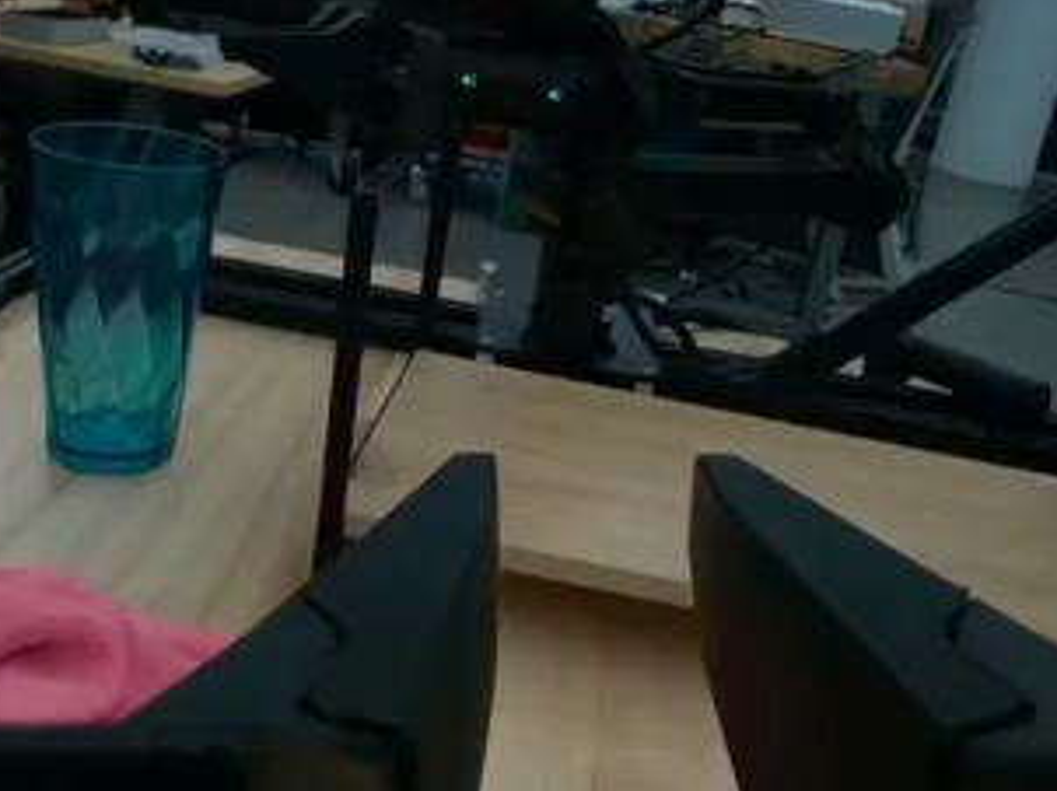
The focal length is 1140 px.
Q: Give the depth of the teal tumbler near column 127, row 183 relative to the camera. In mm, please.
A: 490 mm
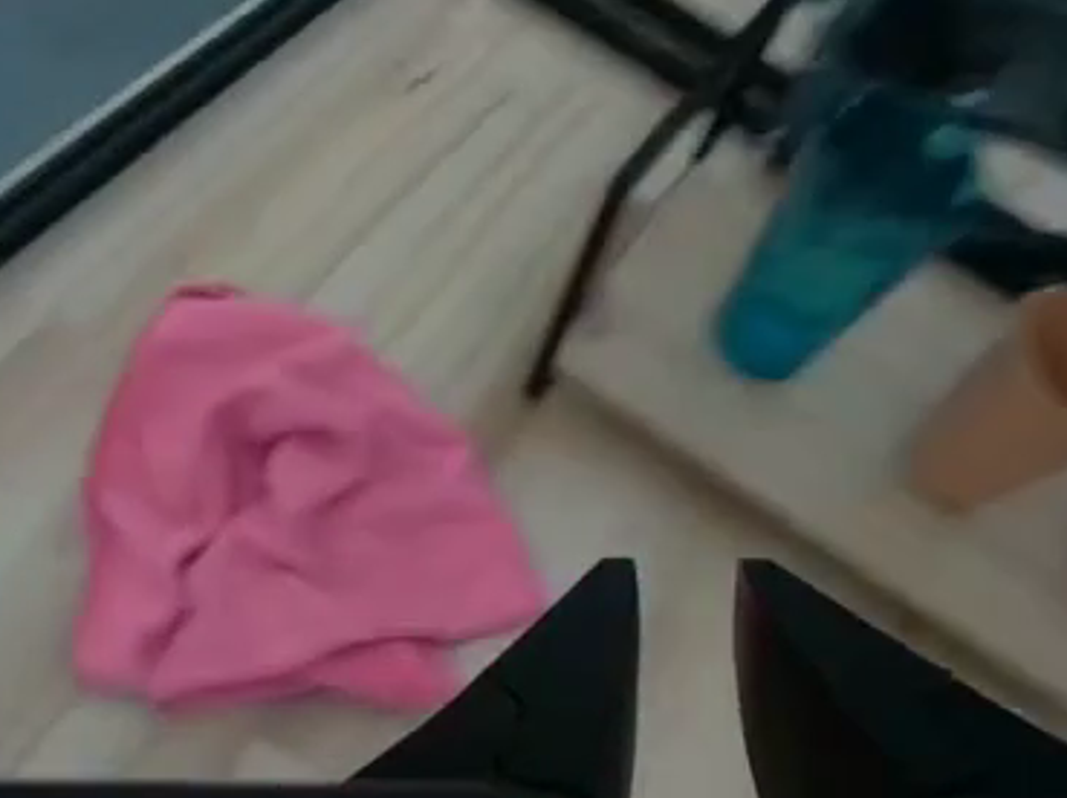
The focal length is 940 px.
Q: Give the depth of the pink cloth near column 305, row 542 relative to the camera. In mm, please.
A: 436 mm
